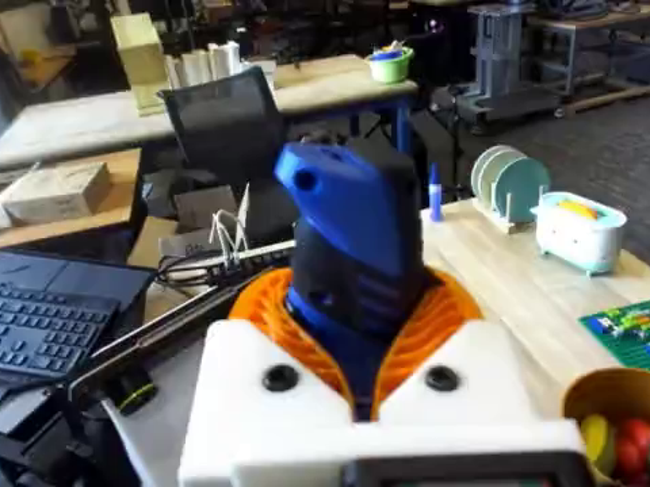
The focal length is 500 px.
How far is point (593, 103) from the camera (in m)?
4.076
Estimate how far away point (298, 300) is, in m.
0.147
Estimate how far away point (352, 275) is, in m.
0.144
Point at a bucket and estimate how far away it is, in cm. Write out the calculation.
Location: (389, 69)
Edge pixels: (371, 72), (408, 62)
Apparent span = √((408 - 371)² + (72 - 62)²) = 38 px
True span ≈ 16.8 cm
Distance from the camera = focal length × true span / apparent span = 500 × 16.8 / 38 = 221.1 cm
